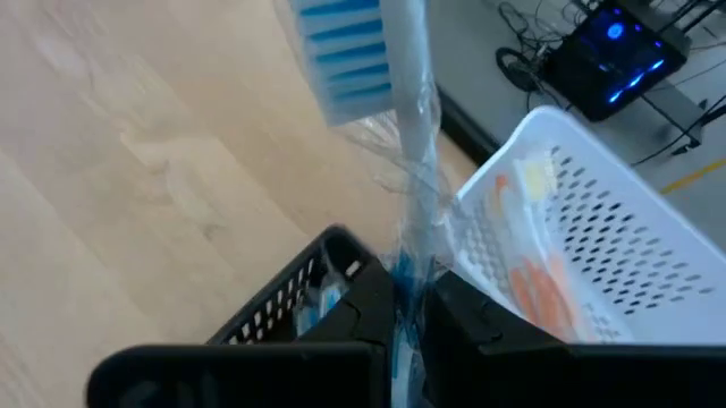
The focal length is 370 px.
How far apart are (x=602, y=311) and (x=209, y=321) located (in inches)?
10.89

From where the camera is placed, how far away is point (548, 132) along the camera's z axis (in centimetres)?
23.1

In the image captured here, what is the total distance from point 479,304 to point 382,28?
0.063m

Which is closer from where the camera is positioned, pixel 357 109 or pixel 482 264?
pixel 357 109

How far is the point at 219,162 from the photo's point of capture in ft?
0.764

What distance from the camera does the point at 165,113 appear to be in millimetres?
235

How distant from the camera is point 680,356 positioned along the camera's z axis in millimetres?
34

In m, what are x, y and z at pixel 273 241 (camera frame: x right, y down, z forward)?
(-0.055, 0.022, 0.220)

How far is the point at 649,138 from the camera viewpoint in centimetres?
219.5

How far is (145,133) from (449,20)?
2.212m

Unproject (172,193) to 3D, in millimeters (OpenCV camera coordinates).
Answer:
(-112, -7, 213)

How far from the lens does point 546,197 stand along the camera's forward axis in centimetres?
23.3

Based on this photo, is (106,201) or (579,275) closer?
(106,201)

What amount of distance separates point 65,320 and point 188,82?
164 mm

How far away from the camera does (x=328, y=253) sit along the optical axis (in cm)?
17.1

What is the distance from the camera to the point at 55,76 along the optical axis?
22.2cm

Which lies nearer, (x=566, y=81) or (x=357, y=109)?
(x=357, y=109)

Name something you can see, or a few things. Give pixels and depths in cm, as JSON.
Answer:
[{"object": "blue-bristled toothbrush", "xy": [388, 104], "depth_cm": 9.1}, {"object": "black basket", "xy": [288, 297], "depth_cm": 16.9}]
